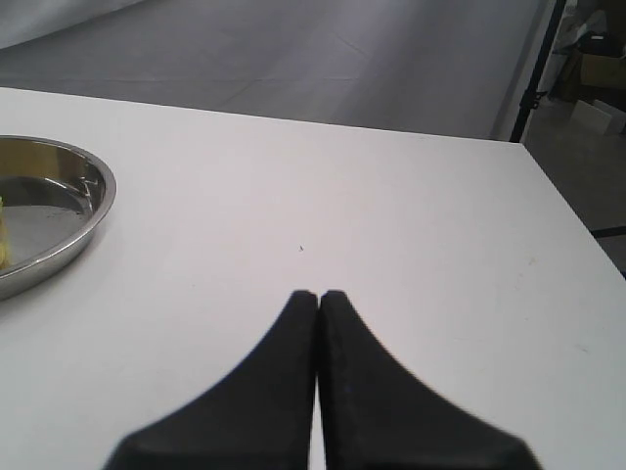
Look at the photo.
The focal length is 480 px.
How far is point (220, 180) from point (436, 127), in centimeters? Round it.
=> Just about 88 cm.
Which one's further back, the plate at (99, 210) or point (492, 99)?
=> Looks like point (492, 99).
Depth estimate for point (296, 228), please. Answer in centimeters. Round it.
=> About 47 cm.
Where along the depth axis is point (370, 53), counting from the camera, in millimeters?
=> Approximately 1166 mm.
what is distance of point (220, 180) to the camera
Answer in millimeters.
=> 532 mm.
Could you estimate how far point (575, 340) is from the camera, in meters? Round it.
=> Roughly 0.39 m from the viewpoint.
